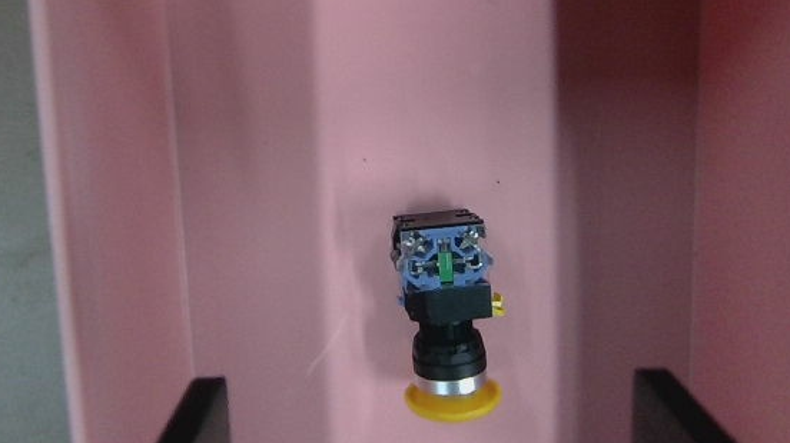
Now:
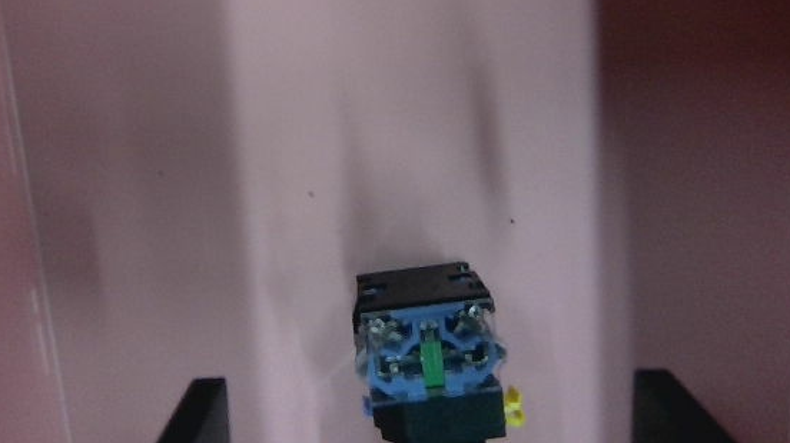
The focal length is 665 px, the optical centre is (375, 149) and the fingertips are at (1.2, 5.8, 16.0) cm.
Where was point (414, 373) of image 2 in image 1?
[433, 273]
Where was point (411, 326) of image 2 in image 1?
[432, 241]
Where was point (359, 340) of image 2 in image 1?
[397, 253]
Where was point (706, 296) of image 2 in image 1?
[630, 239]
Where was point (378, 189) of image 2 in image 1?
[410, 159]
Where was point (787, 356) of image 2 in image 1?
[688, 280]
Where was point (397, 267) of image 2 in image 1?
[420, 212]
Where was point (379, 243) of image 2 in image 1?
[409, 196]
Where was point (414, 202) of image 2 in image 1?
[433, 168]
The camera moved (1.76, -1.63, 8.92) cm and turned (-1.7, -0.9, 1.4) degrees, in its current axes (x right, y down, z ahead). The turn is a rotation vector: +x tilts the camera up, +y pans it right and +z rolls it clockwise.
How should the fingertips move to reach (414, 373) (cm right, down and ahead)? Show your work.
Same point in image 1: (433, 273)
Lens distortion: small
Without the rotation = (433, 273) rotated by (1.7, 0.9, -1.4) degrees = (446, 251)
Shift in y = 251 - 373 = -122 px
Pixels from centre = 251 - 149 = 102 px
Depth = (focal length · move down - pixels from centre · move ahead) / shift = (665 · (-1.63) - 102 · 8.92) / (-122) = (-1083.95 - 909.84) / (-122) = -1993.79 / (-122) = 16.3 cm
Right of the camera = (x - centre x) · depth / focal length = (414 - 375) · 16.3 / 665 = 1.0 cm
Down from the camera = (y - centre y) · depth / focal length = (373 - 149) · 16.3 / 665 = 5.5 cm
From the fingertips = (right, down, depth) - fingertips = (1.0, 5.5, 16.3) - (1.2, 5.8, 16.0) = (-0.2, -0.3, 0.3) cm
Between the fingers? yes
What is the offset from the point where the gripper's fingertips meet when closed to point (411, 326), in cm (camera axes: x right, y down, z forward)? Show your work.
Same point in image 1: (432, 241)
Lens distortion: small
Without the rotation = (432, 241) rotated by (1.7, 0.9, -1.4) degrees = (444, 220)
Shift in y = 220 - 326 = -106 px
Pixels from centre = 220 - 149 = 71 px
Depth = (focal length · move down - pixels from centre · move ahead) / shift = (665 · (-1.63) - 71 · 8.92) / (-106) = (-1083.95 - 633.32) / (-106) = -1717.27 / (-106) = 16.2 cm
Right of the camera = (x - centre x) · depth / focal length = (411 - 375) · 16.2 / 665 = 0.9 cm
Down from the camera = (y - centre y) · depth / focal length = (326 - 149) · 16.2 / 665 = 4.3 cm
From the fingertips = (right, down, depth) - fingertips = (0.9, 4.3, 16.2) - (1.2, 5.8, 16.0) = (-0.3, -1.5, 0.2) cm
Between the fingers? maybe
